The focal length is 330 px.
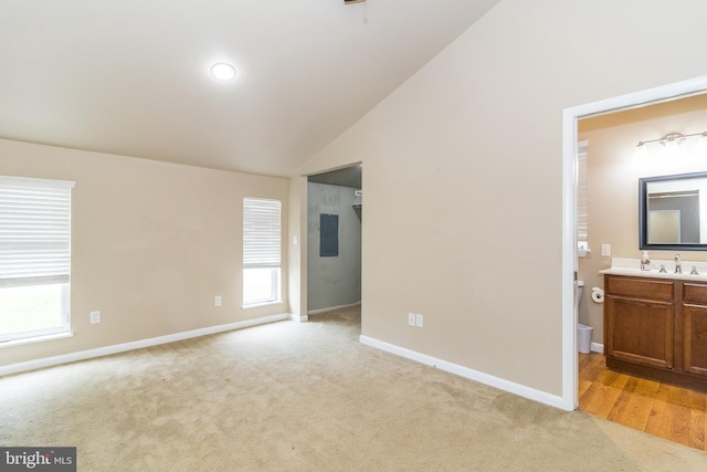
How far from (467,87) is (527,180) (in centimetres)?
103

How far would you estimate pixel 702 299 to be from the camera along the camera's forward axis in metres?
2.70

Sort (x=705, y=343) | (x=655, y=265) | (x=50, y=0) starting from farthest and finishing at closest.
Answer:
(x=655, y=265) > (x=705, y=343) > (x=50, y=0)

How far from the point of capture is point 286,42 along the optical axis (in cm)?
266

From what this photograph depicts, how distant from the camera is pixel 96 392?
2.70 metres

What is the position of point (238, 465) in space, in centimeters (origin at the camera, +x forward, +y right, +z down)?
(184, -65, 129)

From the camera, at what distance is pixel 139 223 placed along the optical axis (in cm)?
379

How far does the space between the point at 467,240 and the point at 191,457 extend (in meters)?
2.57

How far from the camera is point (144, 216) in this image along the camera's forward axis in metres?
3.82

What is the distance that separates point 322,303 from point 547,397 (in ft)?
12.4

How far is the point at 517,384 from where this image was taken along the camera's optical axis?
266cm

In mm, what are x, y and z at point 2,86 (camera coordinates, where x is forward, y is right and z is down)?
(2512, -2680, -1139)

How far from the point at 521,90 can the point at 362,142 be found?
1784mm

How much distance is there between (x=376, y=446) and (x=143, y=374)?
2.37 meters

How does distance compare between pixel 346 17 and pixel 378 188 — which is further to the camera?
pixel 378 188

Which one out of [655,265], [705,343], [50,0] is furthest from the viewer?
[655,265]

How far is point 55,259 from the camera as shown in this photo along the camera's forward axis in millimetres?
3318

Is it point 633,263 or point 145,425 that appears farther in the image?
point 633,263

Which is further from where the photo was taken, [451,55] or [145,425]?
[451,55]

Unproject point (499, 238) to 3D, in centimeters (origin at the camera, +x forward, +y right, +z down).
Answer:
(277, 123, 2)

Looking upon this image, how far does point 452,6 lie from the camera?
2.65 metres

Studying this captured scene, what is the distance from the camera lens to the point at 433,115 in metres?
3.24

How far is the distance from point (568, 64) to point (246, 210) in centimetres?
401
